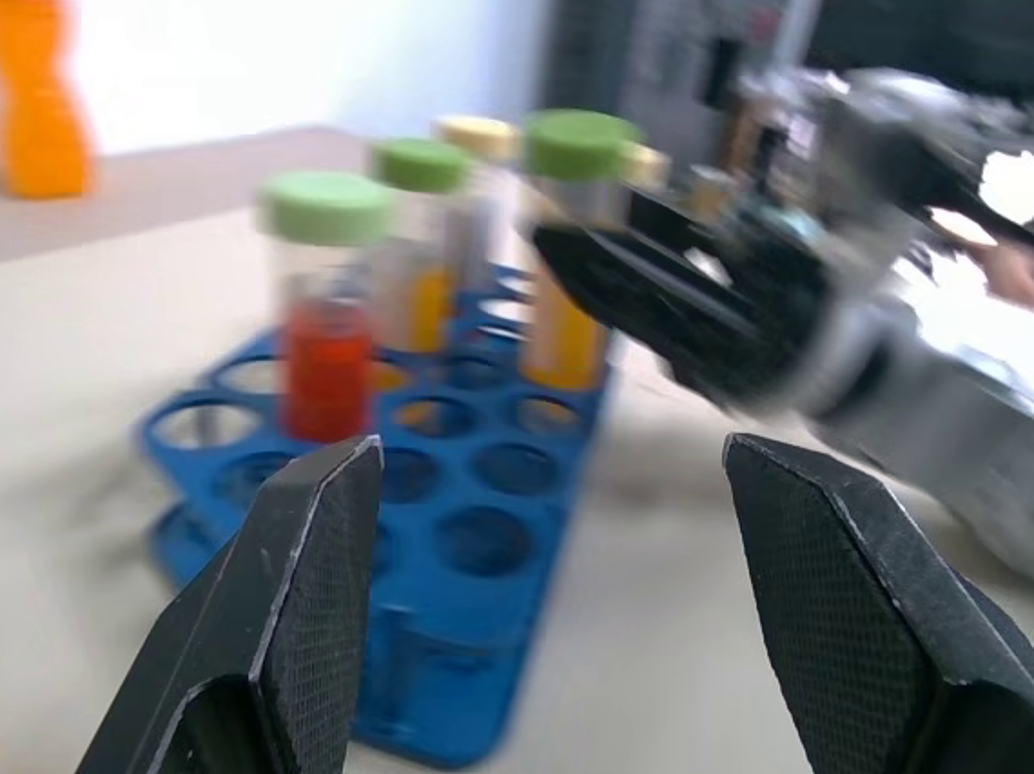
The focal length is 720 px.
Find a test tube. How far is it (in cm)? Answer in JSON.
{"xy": [425, 169], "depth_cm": 24.3}
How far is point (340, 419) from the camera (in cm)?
22.1
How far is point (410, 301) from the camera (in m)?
0.273
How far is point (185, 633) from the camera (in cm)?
6.3
